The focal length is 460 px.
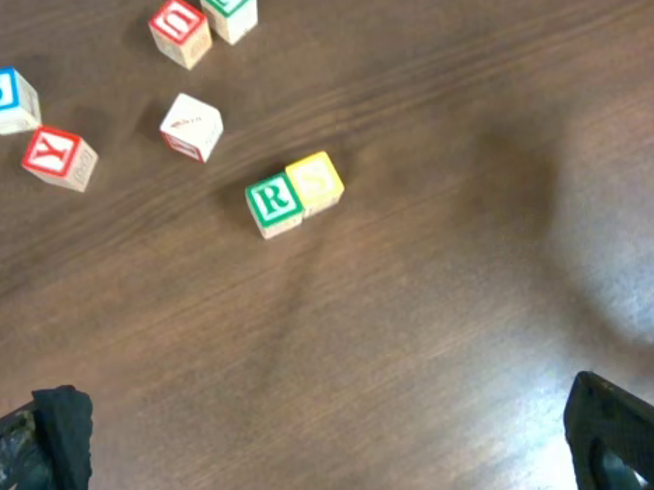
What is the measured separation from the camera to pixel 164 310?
30.7cm

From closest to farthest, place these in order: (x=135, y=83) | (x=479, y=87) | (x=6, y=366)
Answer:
(x=6, y=366) < (x=135, y=83) < (x=479, y=87)

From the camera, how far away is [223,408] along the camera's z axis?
0.980ft

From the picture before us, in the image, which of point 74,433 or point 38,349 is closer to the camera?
point 74,433

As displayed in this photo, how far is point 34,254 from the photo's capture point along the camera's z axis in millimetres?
305

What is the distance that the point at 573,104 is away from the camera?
1.222ft

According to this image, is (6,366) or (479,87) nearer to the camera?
(6,366)

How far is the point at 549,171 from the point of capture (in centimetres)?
35.8

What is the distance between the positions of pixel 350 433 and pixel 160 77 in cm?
29.3

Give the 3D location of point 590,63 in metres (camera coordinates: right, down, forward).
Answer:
(0.219, -0.151, 0.382)

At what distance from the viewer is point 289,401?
30.4 centimetres

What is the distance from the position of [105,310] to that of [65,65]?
18.9cm

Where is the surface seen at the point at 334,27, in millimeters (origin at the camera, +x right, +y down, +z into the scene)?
(5, -175, 365)

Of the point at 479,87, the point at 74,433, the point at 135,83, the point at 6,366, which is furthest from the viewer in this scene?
the point at 479,87

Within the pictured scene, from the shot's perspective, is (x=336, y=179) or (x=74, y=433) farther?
(x=336, y=179)

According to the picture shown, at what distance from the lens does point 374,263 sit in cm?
32.9

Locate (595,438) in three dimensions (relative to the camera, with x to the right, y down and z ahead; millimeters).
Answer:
(47, 34, 80)

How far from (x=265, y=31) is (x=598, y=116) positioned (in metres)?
0.277

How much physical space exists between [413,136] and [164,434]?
277mm

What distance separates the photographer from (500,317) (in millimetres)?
331

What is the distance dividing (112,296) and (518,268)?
0.291 metres

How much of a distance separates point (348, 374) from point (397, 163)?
6.27 inches

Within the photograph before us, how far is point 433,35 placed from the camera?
37.2 cm
